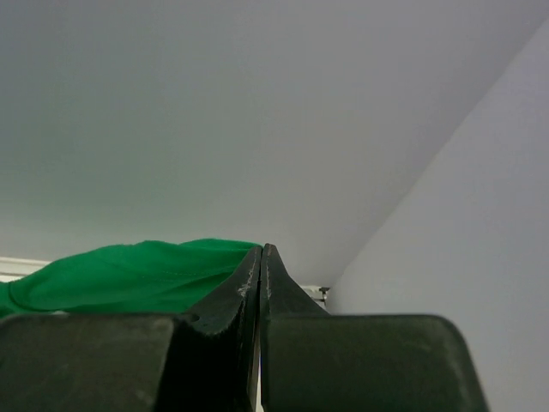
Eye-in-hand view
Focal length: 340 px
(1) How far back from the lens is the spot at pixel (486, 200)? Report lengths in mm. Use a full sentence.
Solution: Along the camera's viewing axis, the spot at pixel (486, 200) is 441 mm out.
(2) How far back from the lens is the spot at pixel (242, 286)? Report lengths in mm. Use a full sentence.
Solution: Along the camera's viewing axis, the spot at pixel (242, 286) is 97 mm out.
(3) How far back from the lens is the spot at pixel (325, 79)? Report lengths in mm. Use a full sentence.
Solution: Along the camera's viewing axis, the spot at pixel (325, 79) is 443 mm out.
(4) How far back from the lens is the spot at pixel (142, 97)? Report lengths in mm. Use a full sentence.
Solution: Along the camera's viewing axis, the spot at pixel (142, 97) is 434 mm out.
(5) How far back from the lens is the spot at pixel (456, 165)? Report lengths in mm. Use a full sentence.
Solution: Along the camera's viewing axis, the spot at pixel (456, 165) is 496 mm out.
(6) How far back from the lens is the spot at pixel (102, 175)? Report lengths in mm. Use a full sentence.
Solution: Along the camera's viewing axis, the spot at pixel (102, 175) is 519 mm out.
